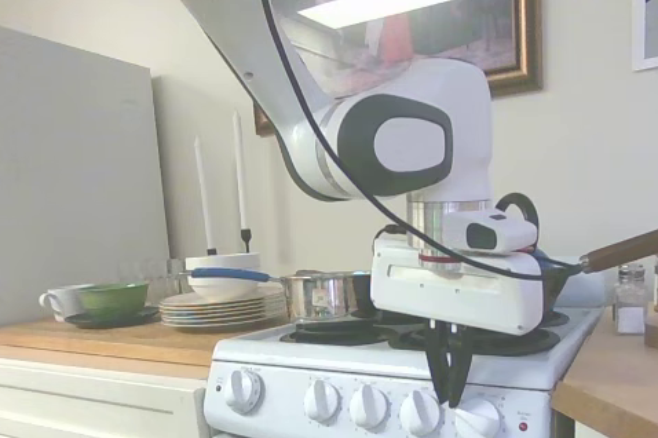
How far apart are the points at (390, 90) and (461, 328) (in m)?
0.24
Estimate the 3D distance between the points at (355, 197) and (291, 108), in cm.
12.2
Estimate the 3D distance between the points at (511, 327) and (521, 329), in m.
0.01
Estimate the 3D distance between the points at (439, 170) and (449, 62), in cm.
10.1
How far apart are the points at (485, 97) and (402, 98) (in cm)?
9.1
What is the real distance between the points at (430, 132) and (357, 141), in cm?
6.5
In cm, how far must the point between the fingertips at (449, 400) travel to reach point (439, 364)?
4.6
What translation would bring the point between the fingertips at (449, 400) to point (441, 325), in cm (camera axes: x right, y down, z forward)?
-1.2, -8.4, -2.7
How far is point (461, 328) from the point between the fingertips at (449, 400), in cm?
9.3
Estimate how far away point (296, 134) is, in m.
0.54
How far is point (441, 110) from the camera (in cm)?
48.0
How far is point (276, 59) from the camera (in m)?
0.51
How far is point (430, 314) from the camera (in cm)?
57.9
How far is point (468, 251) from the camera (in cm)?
51.2
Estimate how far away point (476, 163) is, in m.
0.51
